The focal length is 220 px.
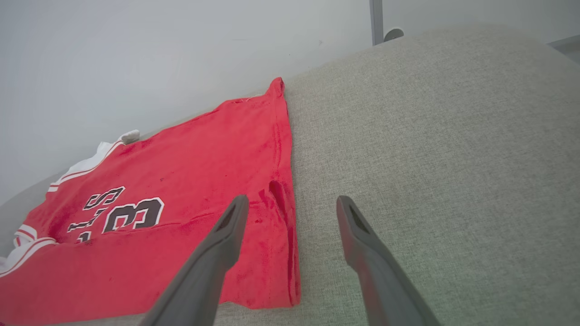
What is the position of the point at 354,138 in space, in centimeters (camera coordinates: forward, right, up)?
(21.1, 6.1, 2.3)

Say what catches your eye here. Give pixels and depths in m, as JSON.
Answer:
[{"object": "pale wall", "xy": [135, 55], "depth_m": 0.432}]

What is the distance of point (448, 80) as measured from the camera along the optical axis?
0.219m

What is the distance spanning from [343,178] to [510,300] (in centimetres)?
12.2

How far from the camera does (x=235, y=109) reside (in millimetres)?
305

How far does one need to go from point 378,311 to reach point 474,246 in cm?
11.5

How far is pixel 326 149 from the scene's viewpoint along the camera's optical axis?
0.213 meters

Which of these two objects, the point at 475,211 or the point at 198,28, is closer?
the point at 475,211

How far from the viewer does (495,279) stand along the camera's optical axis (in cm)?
12.3

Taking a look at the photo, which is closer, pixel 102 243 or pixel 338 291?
pixel 338 291

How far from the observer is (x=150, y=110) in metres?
0.530

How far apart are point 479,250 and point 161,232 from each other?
248 millimetres

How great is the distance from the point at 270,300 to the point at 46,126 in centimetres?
73.3

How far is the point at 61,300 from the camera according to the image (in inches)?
8.07

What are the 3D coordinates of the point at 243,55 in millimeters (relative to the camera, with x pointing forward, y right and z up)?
(451, -92, 218)

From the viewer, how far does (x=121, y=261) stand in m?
0.206

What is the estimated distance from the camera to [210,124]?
0.308 meters

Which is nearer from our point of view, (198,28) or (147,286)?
(147,286)
